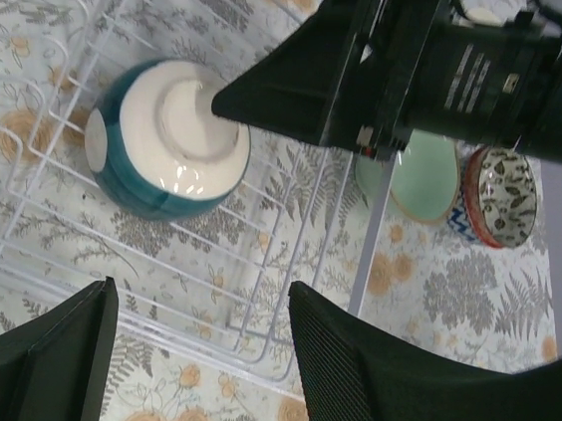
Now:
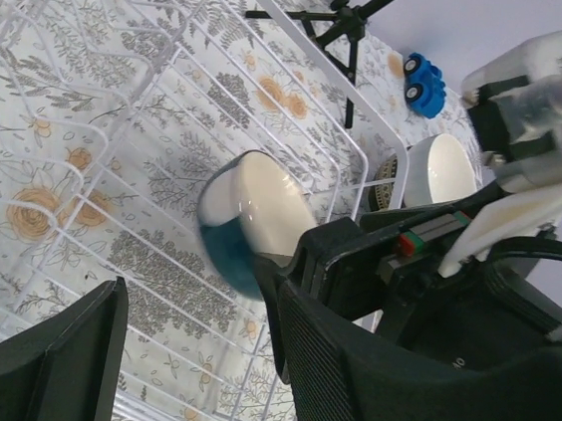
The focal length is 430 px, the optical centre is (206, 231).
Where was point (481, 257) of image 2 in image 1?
moved
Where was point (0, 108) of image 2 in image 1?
out of view
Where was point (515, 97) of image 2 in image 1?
moved
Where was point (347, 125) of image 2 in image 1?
hidden
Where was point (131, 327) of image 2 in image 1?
[135, 244]
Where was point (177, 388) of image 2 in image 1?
[189, 301]
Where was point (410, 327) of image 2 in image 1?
moved
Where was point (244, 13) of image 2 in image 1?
out of view
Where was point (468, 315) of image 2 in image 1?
moved
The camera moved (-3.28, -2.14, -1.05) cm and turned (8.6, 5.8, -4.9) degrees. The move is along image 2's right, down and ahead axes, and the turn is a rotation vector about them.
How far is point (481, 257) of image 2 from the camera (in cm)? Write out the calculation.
In image 1: it moved, so can't triangulate
Depth ≈ 16.0 cm
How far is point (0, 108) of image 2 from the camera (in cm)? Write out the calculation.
In image 1: out of view, so can't triangulate
Depth ≈ 30.5 cm
